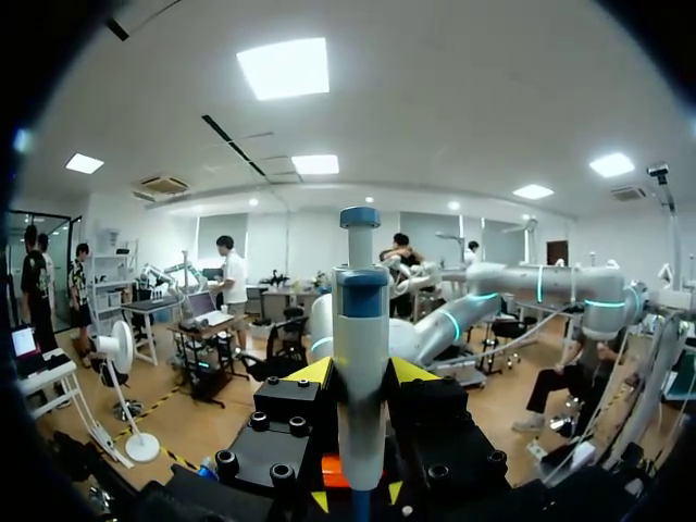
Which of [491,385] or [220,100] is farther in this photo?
[491,385]

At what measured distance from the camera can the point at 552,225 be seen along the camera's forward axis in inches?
183.48

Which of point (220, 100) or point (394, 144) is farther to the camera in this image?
point (394, 144)

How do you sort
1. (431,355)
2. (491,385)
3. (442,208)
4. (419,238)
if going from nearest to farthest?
(431,355) → (491,385) → (442,208) → (419,238)

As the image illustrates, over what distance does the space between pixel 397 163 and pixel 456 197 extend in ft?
5.307

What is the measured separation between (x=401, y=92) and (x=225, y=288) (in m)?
2.847

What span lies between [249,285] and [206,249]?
67.56 inches

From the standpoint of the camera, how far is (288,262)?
16.890 feet

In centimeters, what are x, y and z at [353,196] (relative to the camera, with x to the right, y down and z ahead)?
(-9.5, -142.4, 417.2)

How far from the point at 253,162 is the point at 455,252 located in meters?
4.774

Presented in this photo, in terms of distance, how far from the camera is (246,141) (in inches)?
80.36

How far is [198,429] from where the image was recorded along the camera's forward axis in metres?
1.169

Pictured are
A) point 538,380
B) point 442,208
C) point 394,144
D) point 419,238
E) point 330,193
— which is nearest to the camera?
point 538,380

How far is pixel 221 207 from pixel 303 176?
2.308 metres

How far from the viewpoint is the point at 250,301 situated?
484.6 centimetres

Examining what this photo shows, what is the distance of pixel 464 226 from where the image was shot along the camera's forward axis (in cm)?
547.9

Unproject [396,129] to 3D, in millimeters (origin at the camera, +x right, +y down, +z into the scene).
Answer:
(382, -1459, 2024)

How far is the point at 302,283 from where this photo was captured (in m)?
4.466

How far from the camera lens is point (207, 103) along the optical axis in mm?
1208

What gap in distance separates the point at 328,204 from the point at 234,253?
2648 mm

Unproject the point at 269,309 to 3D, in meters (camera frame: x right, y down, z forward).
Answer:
(-1.615, 0.668, 3.903)

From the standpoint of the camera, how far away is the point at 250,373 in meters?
1.649

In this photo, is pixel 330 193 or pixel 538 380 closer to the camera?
pixel 538 380
